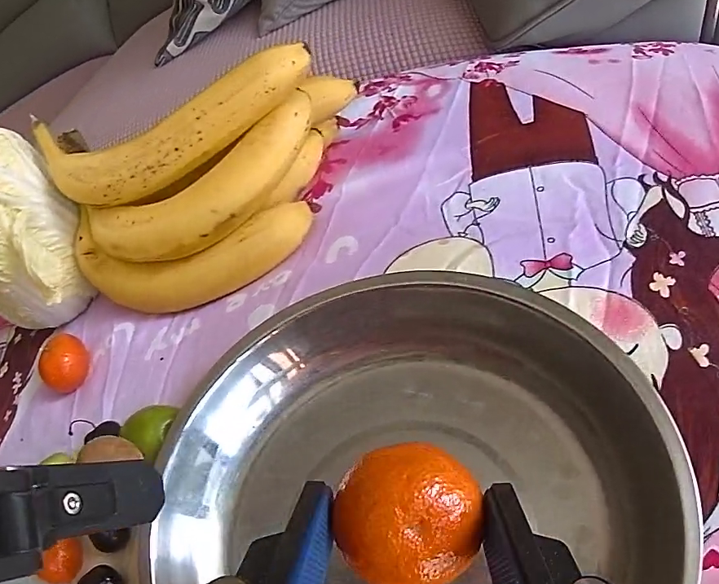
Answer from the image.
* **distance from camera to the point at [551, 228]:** 261 mm
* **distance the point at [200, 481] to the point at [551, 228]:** 228 mm
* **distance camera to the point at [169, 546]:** 202 mm
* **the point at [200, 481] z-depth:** 225 mm
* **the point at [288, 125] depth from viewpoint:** 291 mm
